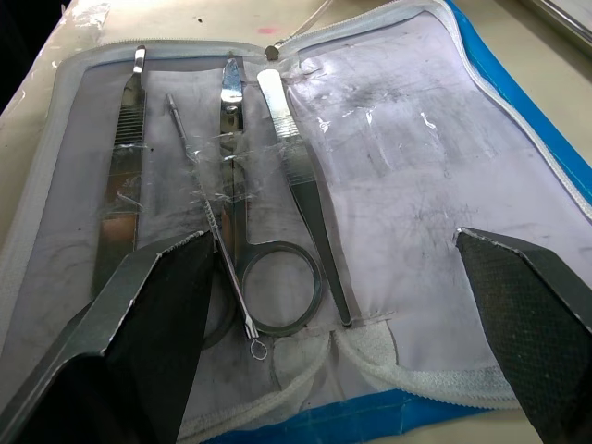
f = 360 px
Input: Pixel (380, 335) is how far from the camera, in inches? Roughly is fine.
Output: 4 inches
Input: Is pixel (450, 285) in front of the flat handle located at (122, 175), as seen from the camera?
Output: Yes
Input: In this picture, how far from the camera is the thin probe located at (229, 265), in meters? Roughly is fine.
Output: 0.10 meters
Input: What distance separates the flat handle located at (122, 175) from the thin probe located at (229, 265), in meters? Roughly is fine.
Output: 0.06 meters
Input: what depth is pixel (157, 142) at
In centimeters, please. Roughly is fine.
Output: 14 centimeters
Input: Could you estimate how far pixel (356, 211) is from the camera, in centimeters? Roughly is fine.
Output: 12 centimeters
